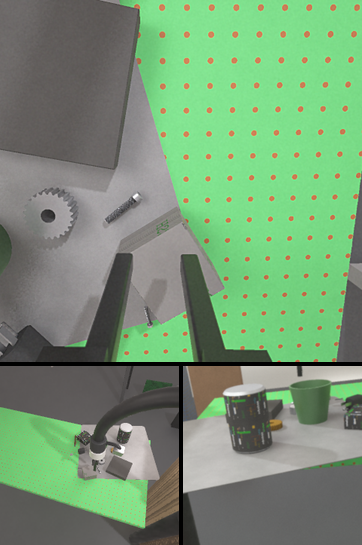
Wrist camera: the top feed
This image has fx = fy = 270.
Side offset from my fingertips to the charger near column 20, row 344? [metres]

0.112 m left.

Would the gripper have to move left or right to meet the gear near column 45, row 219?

Left.

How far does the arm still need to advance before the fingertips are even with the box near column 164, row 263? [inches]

1.3 in.

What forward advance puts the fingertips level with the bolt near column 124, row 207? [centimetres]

6.5 cm.

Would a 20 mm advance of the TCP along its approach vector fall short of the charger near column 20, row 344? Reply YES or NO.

YES.

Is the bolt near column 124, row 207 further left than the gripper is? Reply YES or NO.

YES.

